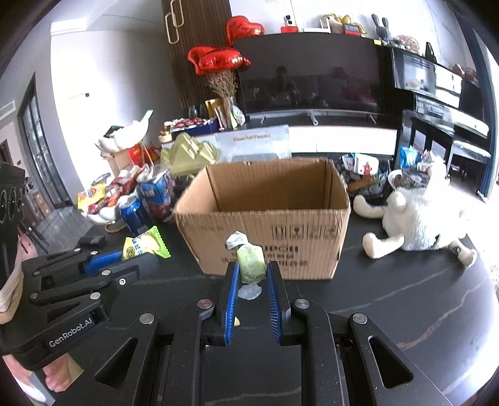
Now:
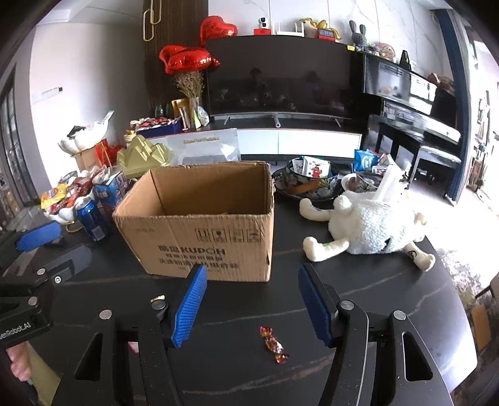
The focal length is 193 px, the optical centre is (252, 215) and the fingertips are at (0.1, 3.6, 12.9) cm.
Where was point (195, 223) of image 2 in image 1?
[273, 220]
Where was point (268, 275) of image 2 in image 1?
[333, 272]
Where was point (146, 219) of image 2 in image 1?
[216, 216]
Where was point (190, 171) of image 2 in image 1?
[250, 167]
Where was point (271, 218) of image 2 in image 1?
[348, 214]
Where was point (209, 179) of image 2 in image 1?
[270, 175]
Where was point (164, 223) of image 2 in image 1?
[237, 220]
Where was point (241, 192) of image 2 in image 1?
[304, 189]
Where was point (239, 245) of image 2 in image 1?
[314, 242]
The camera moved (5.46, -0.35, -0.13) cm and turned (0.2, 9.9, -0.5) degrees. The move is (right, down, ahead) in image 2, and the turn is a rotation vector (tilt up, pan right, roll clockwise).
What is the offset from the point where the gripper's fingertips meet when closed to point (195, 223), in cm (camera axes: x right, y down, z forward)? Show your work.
Same point in image 1: (273, 220)
Lens distortion: small
With the camera's turn undone = (273, 220) rotated by (-0.2, -9.9, 0.5) degrees = (240, 221)
Shift in x = 240 - 195 = 45 px
Pixels from centre = 240 - 252 = -12 px
Depth = (focal length * move right - pixels from centre * move ahead) / shift = (193 * 5.46 - (-12) * (-0.13)) / 45 = (1053.78 - 1.56) / 45 = 1052.22 / 45 = 23.4 cm
Right of the camera ~ -7.1 cm
Down from the camera ~ 1.1 cm
From the fingertips = (right, down, depth) - fingertips = (-7.1, 1.1, 23.4) - (0.1, 3.6, 12.9) = (-7.2, -2.5, 10.5) cm
Would the fingertips close on that exact spot? no
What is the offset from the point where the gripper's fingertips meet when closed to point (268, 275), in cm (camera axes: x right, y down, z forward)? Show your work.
Same point in image 1: (333, 272)
Lens distortion: too large to triangulate
Depth by eye ~ 30.2 cm
Right of the camera ~ 2.6 cm
Down from the camera ~ 9.8 cm
From the fingertips = (right, down, depth) - fingertips = (2.6, 9.8, 30.2) - (0.1, 3.6, 12.9) = (2.5, 6.2, 17.3) cm
Would the fingertips close on that exact spot? no
